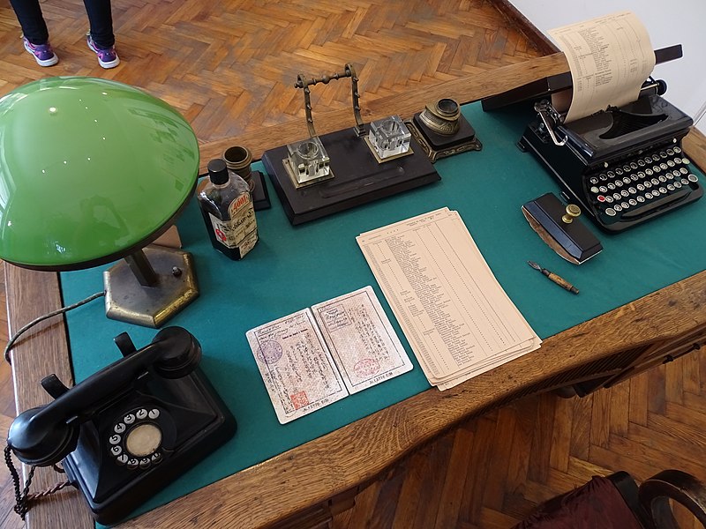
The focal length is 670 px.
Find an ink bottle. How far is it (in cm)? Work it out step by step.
Pixel: (228, 211)
Edge pixels: (214, 160), (240, 258)
Size in the image = √((240 − 214)² + (258 − 160)²) = 101 px
Physical size ≈ 18.0 cm
Distance from the camera = focal length × physical size / size in the image = 670 × 18.0 / 101 = 119.4 cm
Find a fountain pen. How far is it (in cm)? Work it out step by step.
Pixel: (554, 278)
Edge pixels: (528, 261), (578, 292)
Size in the image = √((578 − 528)² + (292 − 261)²) = 59 px
Physical size ≈ 11.4 cm
Distance from the camera = focal length × physical size / size in the image = 670 × 11.4 / 59 = 129.5 cm
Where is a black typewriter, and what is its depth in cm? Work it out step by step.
Pixel: (618, 160)
Edge pixels: (521, 139), (701, 183)
Size in the image = √((701 − 521)² + (183 − 139)²) = 185 px
Physical size ≈ 38.8 cm
Distance from the camera = focal length × physical size / size in the image = 670 × 38.8 / 185 = 140.5 cm
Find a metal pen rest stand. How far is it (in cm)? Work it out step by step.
Pixel: (345, 160)
Edge pixels: (269, 175), (417, 146)
Size in the image = √((417 − 269)² + (175 − 146)²) = 151 px
Physical size ≈ 30.8 cm
Distance from the camera = focal length × physical size / size in the image = 670 × 30.8 / 151 = 136.7 cm
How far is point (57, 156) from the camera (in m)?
0.87
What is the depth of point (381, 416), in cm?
112.1
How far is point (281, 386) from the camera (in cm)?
114.1
